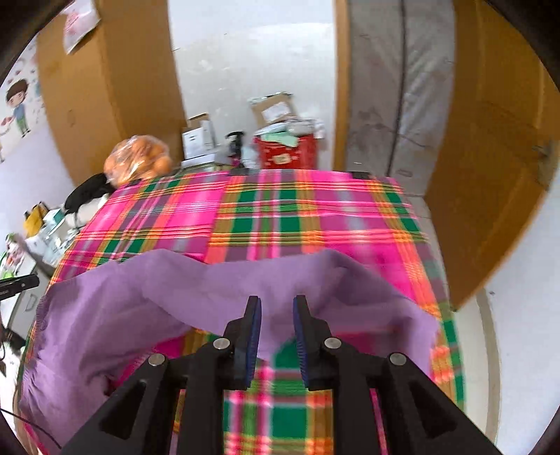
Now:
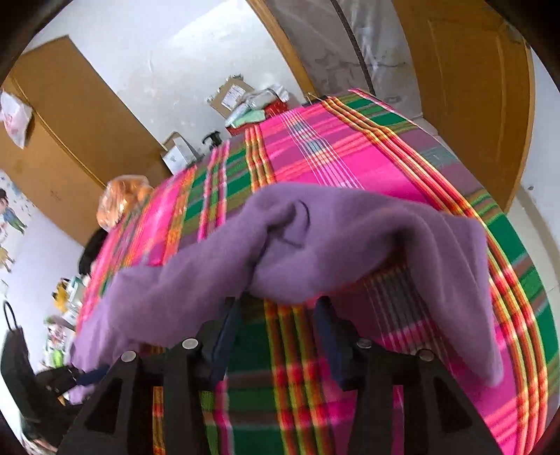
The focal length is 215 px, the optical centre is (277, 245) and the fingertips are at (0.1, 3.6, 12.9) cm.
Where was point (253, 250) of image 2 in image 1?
[320, 296]
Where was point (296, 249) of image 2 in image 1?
[344, 303]
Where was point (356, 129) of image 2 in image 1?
[386, 224]
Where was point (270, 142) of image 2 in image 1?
[321, 198]
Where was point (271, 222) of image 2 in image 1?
[334, 280]
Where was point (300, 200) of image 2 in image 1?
[351, 273]
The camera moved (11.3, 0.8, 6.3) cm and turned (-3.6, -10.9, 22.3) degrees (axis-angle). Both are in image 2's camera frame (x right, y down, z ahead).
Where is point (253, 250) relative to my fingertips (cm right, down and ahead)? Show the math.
Same point in image 1: (320, 296)
Lens distortion: small
With the camera's turn undone = (320, 296) rotated by (3.6, 10.9, -22.3) degrees = (378, 256)
Shift in x = 378 - 253 = 125 px
Pixels from centre = 378 - 277 = 101 px
Depth = (focal length · move right - pixels from centre · move ahead) / shift = (215 · 11.3 - 101 · 6.3) / 125 = (2429.5 - 636.3) / 125 = 1793.2 / 125 = 14.3 cm
Right of the camera = (x - centre x) · depth / focal length = (253 - 277) · 14.3 / 215 = -1.6 cm
Down from the camera = (y - centre y) · depth / focal length = (250 - 245) · 14.3 / 215 = 0.3 cm
From the fingertips = (right, down, depth) - fingertips = (-1.6, 0.3, 14.3) - (0.1, 3.6, 12.9) = (-1.7, -3.3, 1.4) cm
Is that point where the fingertips would close? no
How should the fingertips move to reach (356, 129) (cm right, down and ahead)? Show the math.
Same point in image 1: (386, 224)
Lens distortion: noticeable, but triangulation still works here
With the camera's turn undone = (386, 224) rotated by (3.6, 10.9, -22.3) degrees = (423, 153)
Shift in x = 423 - 356 = 67 px
Pixels from centre = 423 - 277 = 146 px
Depth = (focal length · move right - pixels from centre · move ahead) / shift = (215 · 11.3 - 146 · 6.3) / 67 = (2429.5 - 919.8) / 67 = 1509.7 / 67 = 22.5 cm
Right of the camera ≈ 9.8 cm
Down from the camera ≈ -14.3 cm
From the fingertips = (right, down, depth) - fingertips = (9.8, -14.3, 22.5) - (0.1, 3.6, 12.9) = (9.7, -17.9, 9.6) cm
Is that point where the fingertips would close? no
